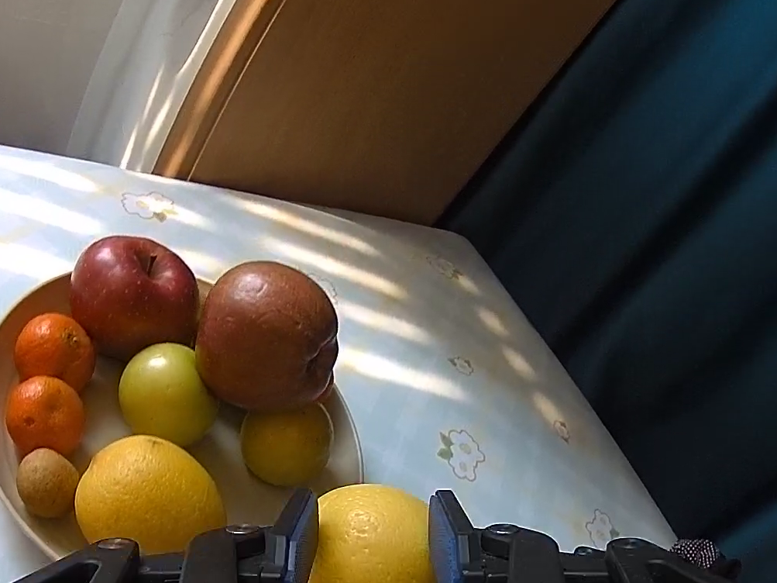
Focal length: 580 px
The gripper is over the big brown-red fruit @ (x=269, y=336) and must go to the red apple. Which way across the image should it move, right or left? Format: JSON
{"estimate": "left"}

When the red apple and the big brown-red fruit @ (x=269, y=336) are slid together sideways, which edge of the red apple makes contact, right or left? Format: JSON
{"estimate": "right"}

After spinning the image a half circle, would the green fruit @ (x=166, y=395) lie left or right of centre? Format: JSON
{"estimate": "right"}

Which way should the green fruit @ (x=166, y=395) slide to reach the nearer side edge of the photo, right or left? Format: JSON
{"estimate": "left"}

